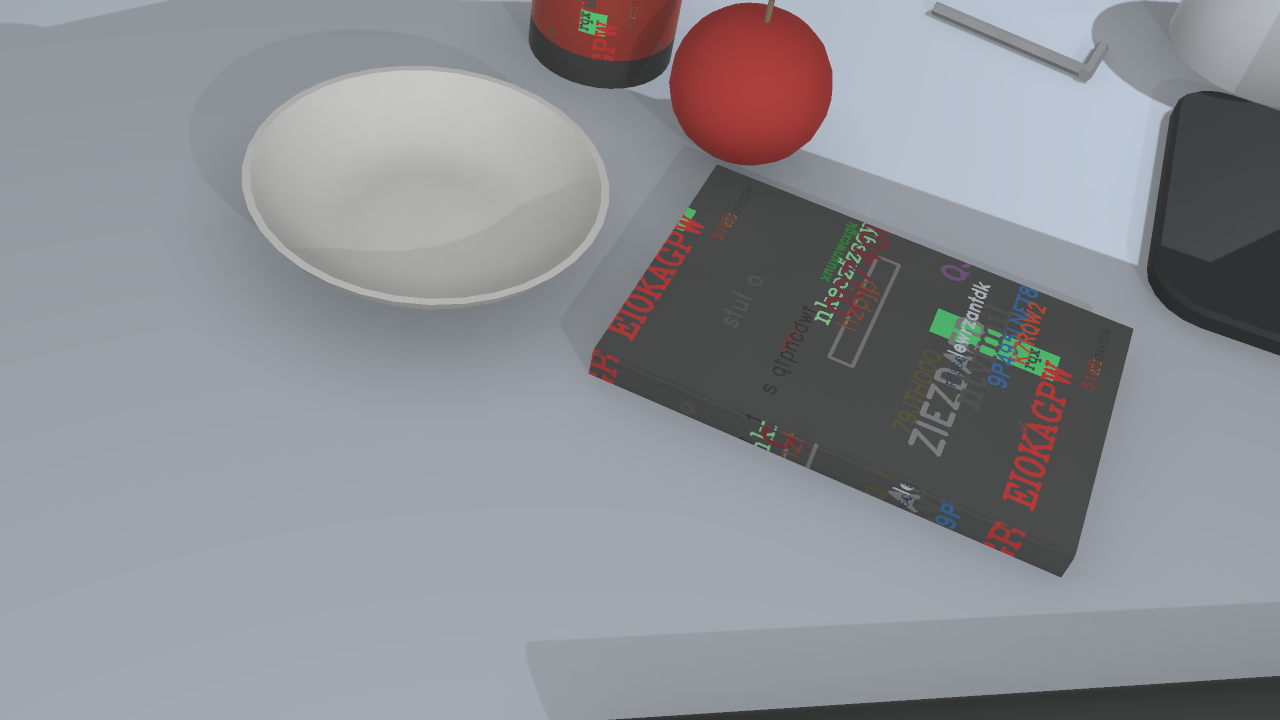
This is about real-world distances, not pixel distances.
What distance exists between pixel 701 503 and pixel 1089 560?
0.445ft

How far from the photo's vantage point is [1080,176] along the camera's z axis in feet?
2.028

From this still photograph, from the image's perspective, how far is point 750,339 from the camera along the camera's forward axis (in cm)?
50.0

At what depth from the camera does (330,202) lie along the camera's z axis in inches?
20.79

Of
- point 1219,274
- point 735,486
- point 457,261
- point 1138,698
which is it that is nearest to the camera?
point 1138,698

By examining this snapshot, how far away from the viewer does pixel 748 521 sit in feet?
1.508

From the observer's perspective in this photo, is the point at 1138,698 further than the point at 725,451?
No

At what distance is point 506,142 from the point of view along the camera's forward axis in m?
0.557

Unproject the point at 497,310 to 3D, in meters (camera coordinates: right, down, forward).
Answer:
(-0.053, -0.018, 0.508)

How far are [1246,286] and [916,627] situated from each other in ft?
0.776

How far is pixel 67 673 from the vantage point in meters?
0.388

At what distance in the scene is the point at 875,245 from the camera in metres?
0.545

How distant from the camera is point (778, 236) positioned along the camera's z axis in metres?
0.540

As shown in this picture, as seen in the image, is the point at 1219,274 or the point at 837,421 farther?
the point at 1219,274

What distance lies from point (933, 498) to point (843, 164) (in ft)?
0.623

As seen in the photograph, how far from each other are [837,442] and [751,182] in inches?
5.38

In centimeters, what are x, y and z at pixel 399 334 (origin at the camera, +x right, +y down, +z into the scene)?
(-8.7, -0.9, 49.3)
